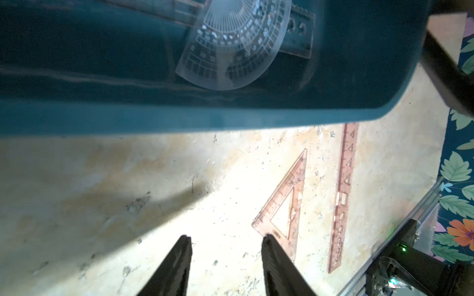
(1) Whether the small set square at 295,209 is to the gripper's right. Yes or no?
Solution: yes
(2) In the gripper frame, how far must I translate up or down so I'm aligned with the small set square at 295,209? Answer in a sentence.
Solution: The up/down move of the end effector in its own frame that lines it up with the small set square at 295,209 is 4.5 cm down.
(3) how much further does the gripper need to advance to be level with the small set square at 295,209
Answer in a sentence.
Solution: Only counting the approach direction, the small set square at 295,209 is forward of the fingertip plane by 6.6 cm.
